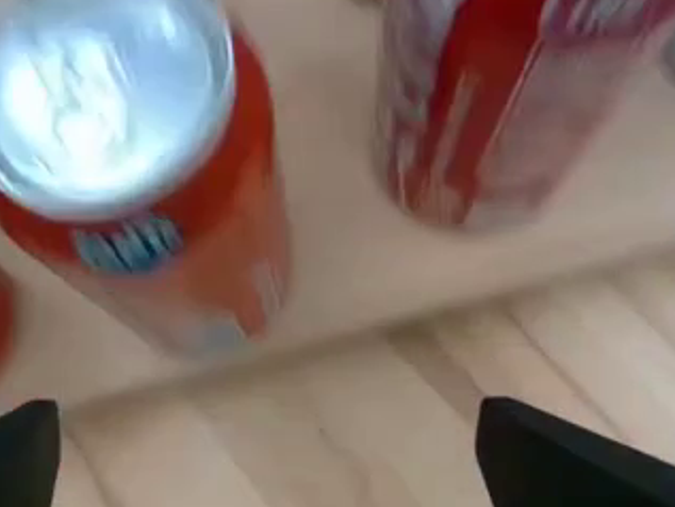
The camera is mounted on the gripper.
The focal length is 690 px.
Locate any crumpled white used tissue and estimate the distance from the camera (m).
This photo doesn't show any crumpled white used tissue.
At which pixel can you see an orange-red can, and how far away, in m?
<122, 141>, 0.127 meters
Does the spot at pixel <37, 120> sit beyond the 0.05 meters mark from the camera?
yes
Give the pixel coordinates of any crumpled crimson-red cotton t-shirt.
No crumpled crimson-red cotton t-shirt in view, so I can't say.
